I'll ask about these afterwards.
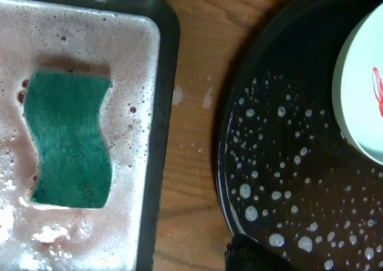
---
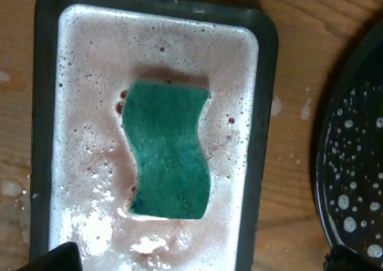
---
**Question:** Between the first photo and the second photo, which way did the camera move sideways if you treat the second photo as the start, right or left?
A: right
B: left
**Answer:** A

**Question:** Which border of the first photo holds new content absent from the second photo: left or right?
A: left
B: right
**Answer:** B

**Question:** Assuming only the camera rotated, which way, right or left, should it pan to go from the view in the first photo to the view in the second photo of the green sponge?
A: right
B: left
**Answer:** B

